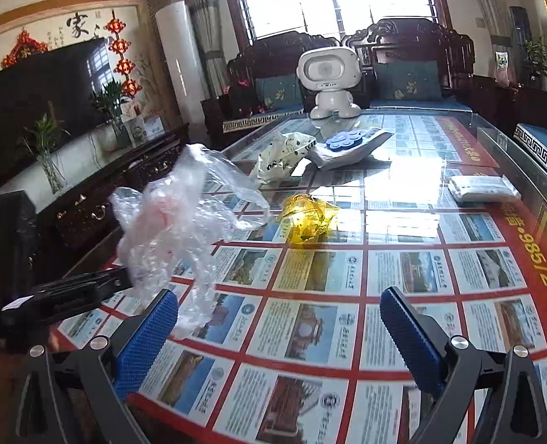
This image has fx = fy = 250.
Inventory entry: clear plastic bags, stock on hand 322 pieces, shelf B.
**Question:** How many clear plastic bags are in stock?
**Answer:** There are 322 clear plastic bags in stock.

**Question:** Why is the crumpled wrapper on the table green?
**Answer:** It's not green; it's yellow.

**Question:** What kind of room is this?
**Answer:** A living room

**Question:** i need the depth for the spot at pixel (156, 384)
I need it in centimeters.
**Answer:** 19.2

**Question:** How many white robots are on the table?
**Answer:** There is one white robot on the table.

